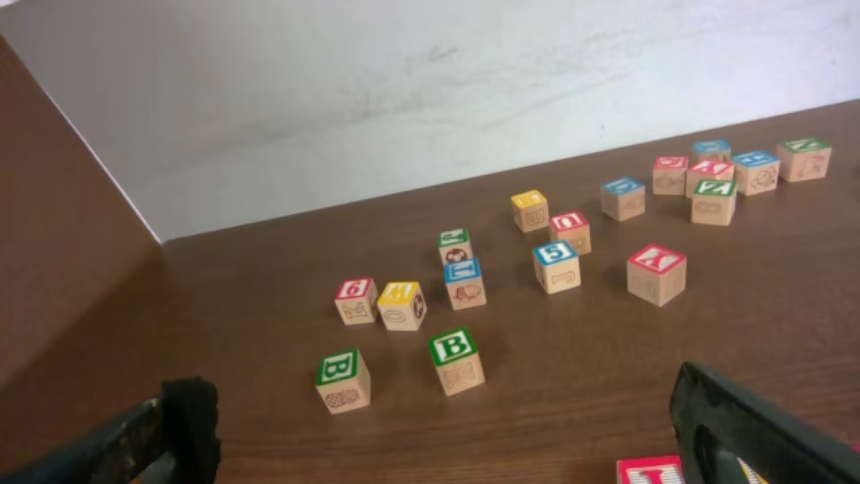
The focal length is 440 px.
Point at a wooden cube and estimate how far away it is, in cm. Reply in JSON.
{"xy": [655, 264], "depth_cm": 32.5}
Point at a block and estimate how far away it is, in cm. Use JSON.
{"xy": [458, 367], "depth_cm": 29.7}
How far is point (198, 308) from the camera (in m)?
0.498
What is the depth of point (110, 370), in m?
0.435
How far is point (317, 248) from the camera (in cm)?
55.4
